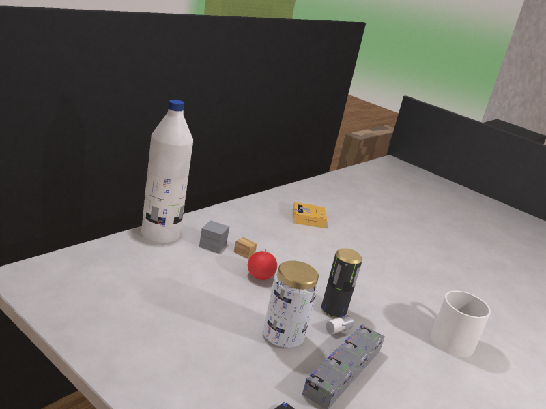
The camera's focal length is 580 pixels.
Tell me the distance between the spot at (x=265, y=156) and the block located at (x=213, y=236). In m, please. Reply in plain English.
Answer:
Looks like 0.78 m.
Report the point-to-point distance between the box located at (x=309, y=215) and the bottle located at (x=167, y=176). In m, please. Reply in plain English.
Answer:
That's roughly 0.43 m.
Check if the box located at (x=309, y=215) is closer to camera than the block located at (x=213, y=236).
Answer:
nope
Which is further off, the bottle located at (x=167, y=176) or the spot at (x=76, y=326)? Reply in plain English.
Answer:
That would be the bottle located at (x=167, y=176).
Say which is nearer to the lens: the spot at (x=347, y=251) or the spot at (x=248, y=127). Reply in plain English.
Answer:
That's the spot at (x=347, y=251).
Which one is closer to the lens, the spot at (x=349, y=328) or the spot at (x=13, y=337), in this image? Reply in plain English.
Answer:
The spot at (x=349, y=328) is nearer the lens.
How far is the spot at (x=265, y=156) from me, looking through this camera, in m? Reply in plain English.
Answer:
It's about 2.01 m away.
